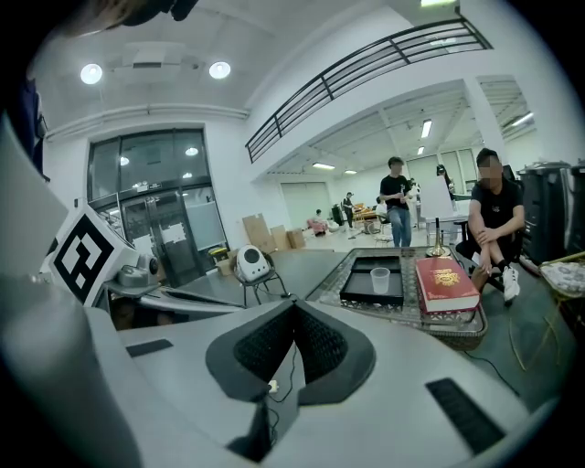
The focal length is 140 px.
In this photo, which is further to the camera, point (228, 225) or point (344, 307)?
point (228, 225)

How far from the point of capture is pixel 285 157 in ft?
10.087

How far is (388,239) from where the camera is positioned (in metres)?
2.158

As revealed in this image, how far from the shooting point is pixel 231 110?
3.308m

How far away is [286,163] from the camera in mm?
3853

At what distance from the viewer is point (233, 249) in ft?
12.427

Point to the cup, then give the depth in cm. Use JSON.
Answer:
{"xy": [380, 280], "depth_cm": 41.6}

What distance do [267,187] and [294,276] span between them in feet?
10.906

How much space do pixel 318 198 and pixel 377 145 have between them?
3278mm

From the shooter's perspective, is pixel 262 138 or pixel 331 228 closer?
pixel 262 138

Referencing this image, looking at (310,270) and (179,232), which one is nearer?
(310,270)

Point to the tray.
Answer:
(358, 291)

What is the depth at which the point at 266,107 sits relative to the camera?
3.136 m

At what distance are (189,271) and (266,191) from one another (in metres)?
3.362

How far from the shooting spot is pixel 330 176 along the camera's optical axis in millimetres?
6336

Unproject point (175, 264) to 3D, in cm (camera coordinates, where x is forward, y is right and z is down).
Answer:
(287.2, -299.9, 78.7)

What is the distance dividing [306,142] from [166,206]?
3.713 meters

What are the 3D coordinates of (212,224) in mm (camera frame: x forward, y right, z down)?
(3629, -2313, -269)

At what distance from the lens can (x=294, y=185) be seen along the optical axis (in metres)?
5.358
